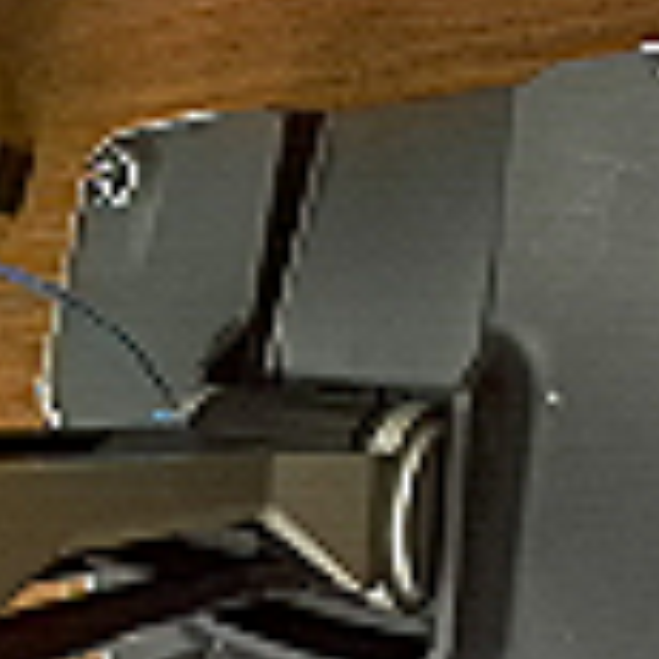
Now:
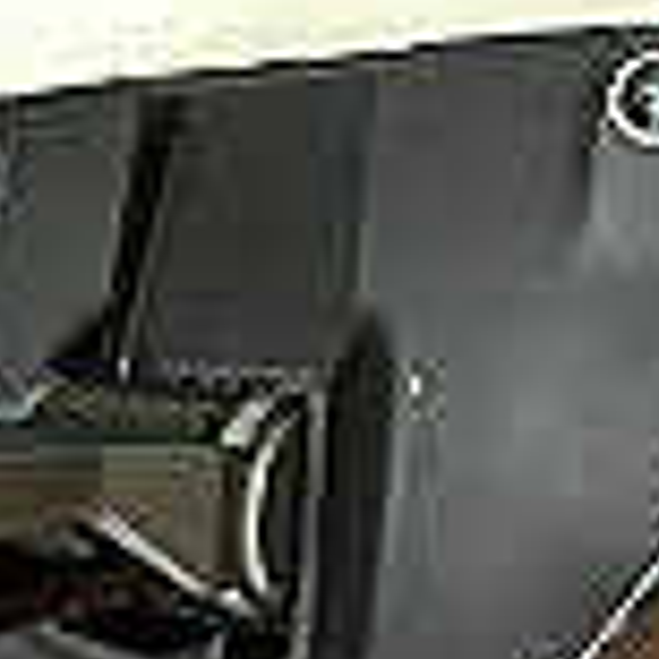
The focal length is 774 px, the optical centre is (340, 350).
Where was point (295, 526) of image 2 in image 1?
[438, 529]
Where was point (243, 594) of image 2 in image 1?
[389, 593]
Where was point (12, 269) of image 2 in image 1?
[166, 285]
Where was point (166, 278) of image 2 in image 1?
[307, 293]
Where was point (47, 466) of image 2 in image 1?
[228, 467]
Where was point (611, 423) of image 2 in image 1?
out of view
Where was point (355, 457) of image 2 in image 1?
[494, 467]
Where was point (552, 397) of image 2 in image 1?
out of view
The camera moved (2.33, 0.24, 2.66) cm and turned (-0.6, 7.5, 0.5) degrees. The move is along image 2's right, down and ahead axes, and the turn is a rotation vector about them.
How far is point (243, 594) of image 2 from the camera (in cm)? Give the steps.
In image 1: (389, 593)
Lens distortion: small
Without the rotation = (389, 593) rotated by (0.6, -7.5, -0.5) degrees = (290, 584)
Shift in x = 290 − 243 = 47 px
Pixels from centre = 290 − 340 = -50 px
Depth = (focal length × move right − pixels from centre × move ahead) / shift = (774 × 2.33 − (-50) × 2.66) / 47 = (1803.42 − (-133)) / 47 = 1936.42 / 47 = 41.2 cm
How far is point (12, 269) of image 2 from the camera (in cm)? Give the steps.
In image 1: (166, 285)
Lens distortion: small
Without the rotation = (166, 285) rotated by (0.6, -7.5, -0.5) degrees = (55, 276)
Shift in x = 55 − 12 = 43 px
Pixels from centre = 55 − 340 = -285 px
Depth = (focal length × move right − pixels from centre × move ahead) / shift = (774 × 2.33 − (-285) × 2.66) / 43 = (1803.42 − (-758.1)) / 43 = 2561.52 / 43 = 59.6 cm
